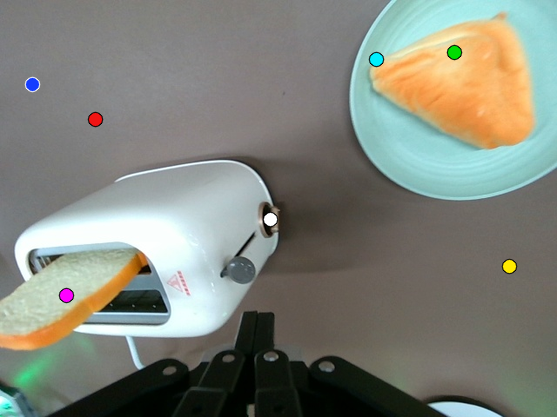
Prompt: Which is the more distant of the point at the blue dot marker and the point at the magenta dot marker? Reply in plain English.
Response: That's the point at the blue dot marker.

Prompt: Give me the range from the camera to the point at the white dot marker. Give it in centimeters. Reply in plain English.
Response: Maybe 36cm.

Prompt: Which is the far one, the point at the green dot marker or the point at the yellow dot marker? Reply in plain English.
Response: The more distant is the point at the yellow dot marker.

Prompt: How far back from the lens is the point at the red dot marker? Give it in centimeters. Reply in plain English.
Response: 42cm.

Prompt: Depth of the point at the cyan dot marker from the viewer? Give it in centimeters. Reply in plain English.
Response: Roughly 30cm from the viewpoint.

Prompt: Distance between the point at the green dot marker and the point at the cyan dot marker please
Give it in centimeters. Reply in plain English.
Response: Approximately 7cm.

